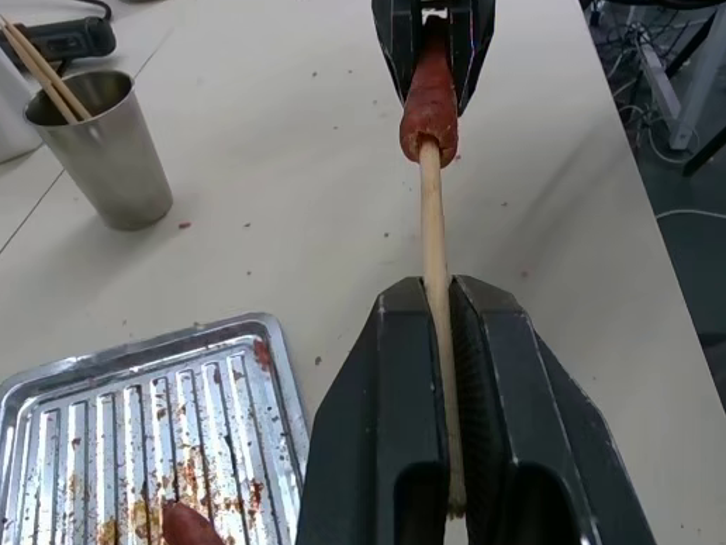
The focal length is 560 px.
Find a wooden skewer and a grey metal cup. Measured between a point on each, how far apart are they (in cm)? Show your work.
Wooden skewer: pixel (429, 155), depth ~ 12.8 cm
Grey metal cup: pixel (107, 151), depth ~ 33.5 cm
Offset in the image plane ~ 18.5 cm
Depth offset = 33.5 - 12.8 = 20.7 cm
Straight-line distance = sqrt(offset in the image plane**2 + depth offset**2) = sqrt(18.5**2 + 20.7**2) = 27.8 cm
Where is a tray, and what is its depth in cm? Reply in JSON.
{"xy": [189, 416], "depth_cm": 26.4}
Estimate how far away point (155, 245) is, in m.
0.358
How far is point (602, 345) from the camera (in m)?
0.281
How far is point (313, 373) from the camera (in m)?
0.273
